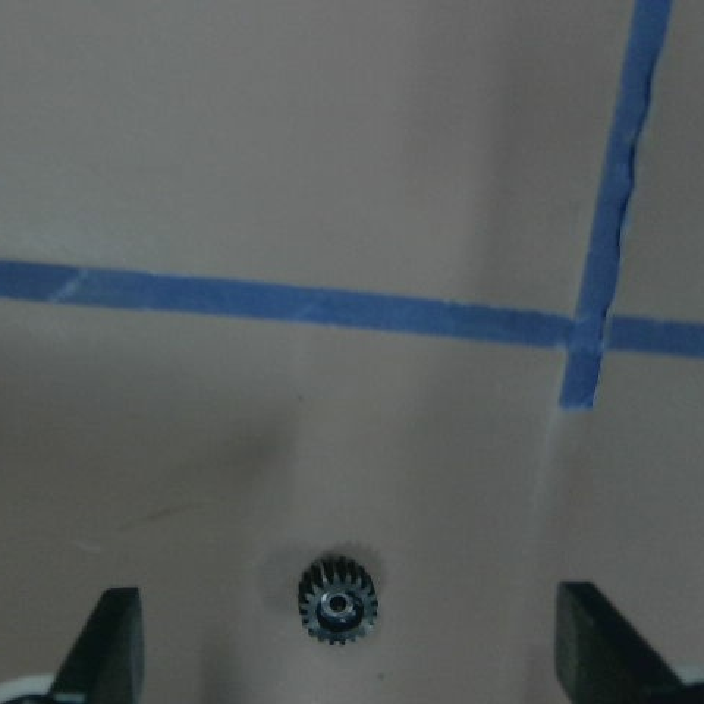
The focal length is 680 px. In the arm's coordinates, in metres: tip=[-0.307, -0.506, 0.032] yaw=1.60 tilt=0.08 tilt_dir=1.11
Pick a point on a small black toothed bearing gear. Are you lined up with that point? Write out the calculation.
Small black toothed bearing gear: at (338, 602)
Going straight down, the gripper lands at: (328, 541)
Gap right in the image ≈ 0.002 m
Gap up in the image ≈ -0.016 m
Image right, in the arm's axes = (cos(yaw), sin(yaw)) = (cos(1.60), sin(1.60)) = (-0.029, 1.000)
Image up, in the arm's axes = (-sin(yaw), cos(yaw)) = (-1.000, -0.029)
Move = gap right × image right + gap up × image up = 0.002 × (-0.029, 1.000) + (-0.016) × (-1.000, -0.029) = (0.016, 0.002) m
Goal = tip + move = (-0.307, -0.506) + (0.016, 0.002) = (-0.291, -0.504) m
Length of the move = √(0.016² + 0.002²) = 0.016 m
Lined up (within 0.02 m)? 0.016 < 0.02, so yes
